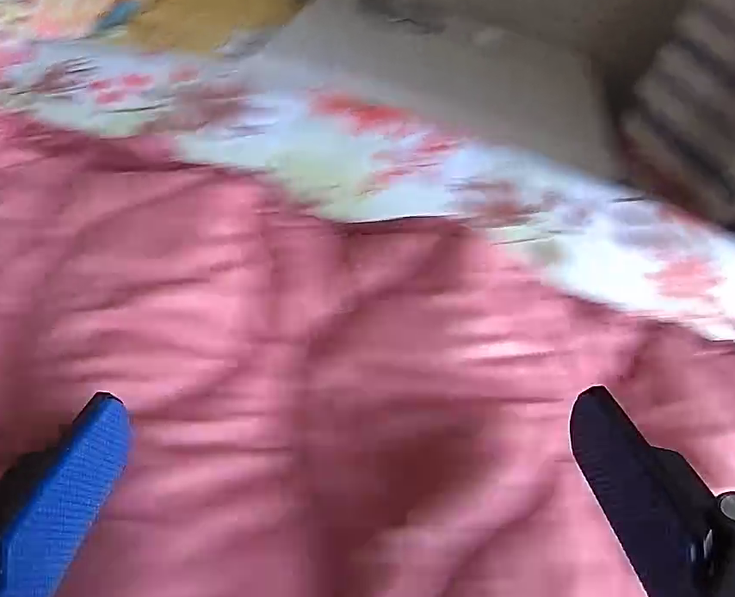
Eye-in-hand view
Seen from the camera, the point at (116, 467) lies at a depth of 10.4 centimetres.
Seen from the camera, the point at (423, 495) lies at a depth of 13.3 centimetres.
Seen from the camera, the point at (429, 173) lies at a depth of 30.0 centimetres.
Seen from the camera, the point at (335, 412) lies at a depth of 14.5 centimetres.
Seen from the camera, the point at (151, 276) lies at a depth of 15.7 centimetres.
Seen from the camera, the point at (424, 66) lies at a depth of 70.0 centimetres.
